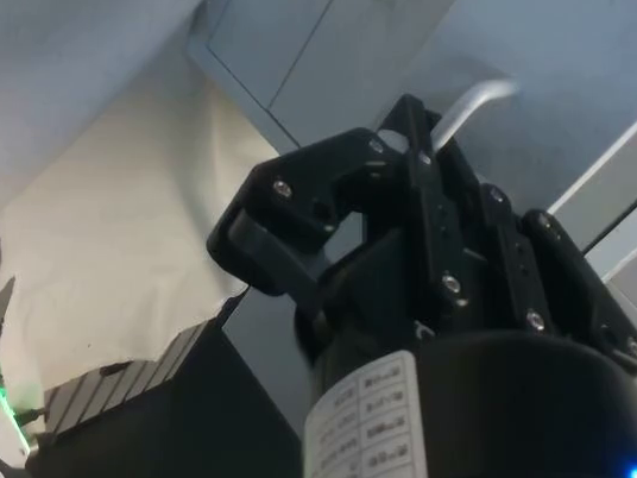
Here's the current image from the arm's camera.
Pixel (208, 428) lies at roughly 117.0 cm from the camera.
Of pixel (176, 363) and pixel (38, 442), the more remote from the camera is pixel (176, 363).
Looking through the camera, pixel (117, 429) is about 112.3 cm away.
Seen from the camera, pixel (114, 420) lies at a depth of 112.9 cm.
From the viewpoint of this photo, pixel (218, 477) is 112.5 cm away.
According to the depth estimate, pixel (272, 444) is 115.7 cm from the camera.
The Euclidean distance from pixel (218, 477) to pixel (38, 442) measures 36.6 cm.
